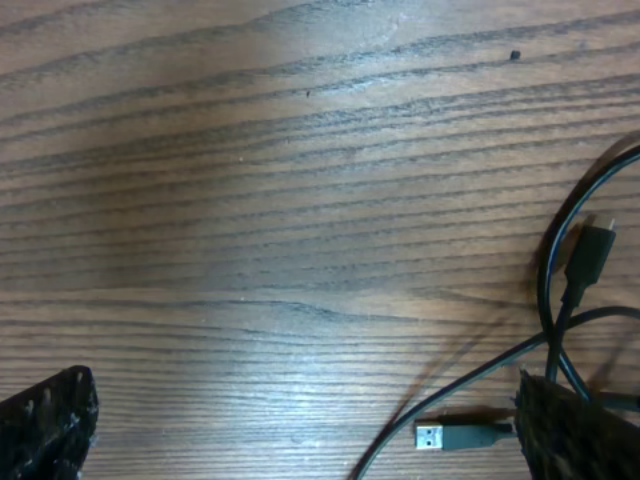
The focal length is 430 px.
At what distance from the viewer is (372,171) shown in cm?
17.0

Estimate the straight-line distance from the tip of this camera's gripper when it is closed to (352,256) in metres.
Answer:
0.092

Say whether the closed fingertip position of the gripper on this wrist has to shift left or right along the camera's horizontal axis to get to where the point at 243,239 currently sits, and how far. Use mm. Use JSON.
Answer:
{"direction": "left", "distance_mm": 29}

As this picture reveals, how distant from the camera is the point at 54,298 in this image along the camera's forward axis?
0.175 metres

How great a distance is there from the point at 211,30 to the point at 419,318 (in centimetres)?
14.3

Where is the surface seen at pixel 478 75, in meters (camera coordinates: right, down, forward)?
(0.059, -0.061, 0.162)

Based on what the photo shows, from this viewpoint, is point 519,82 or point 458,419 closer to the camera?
point 519,82

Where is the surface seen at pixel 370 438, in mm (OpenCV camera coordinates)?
(25, 98, 215)

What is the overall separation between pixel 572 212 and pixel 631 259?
0.137ft

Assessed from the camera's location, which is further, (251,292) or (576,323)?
(576,323)

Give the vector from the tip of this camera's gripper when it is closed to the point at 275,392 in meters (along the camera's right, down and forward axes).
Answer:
(-0.018, 0.037, 0.105)

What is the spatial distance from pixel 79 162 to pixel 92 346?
7.9cm

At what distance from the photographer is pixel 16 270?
0.556 feet

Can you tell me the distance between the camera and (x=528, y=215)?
18.3 centimetres

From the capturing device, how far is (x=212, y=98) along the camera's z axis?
0.510 feet

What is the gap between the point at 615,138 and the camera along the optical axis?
6.90 inches

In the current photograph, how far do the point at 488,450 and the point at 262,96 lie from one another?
207mm

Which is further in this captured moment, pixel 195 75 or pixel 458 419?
pixel 458 419

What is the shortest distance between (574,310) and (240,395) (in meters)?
0.160

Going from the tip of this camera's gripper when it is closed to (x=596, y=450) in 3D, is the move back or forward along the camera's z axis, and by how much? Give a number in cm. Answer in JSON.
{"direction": "back", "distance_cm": 2.4}

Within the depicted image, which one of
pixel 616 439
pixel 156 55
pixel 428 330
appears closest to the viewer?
pixel 616 439

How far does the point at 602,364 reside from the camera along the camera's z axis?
0.702 feet

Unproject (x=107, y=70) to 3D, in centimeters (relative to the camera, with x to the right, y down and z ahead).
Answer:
(-7.4, -5.9, 14.9)

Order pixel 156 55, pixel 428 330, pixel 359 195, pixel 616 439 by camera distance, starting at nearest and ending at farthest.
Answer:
pixel 616 439
pixel 156 55
pixel 359 195
pixel 428 330

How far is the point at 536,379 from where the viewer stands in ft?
0.297

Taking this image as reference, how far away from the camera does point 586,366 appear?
0.213 m

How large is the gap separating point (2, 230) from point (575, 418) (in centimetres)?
19.2
